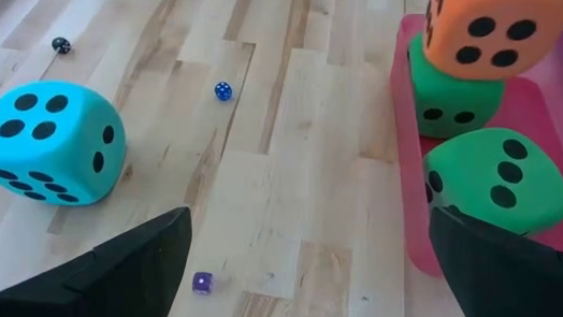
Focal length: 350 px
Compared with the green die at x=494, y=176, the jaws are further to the left in the image.
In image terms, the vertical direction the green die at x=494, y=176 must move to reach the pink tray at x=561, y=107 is up.
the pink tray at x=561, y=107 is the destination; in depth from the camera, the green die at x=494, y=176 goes farther
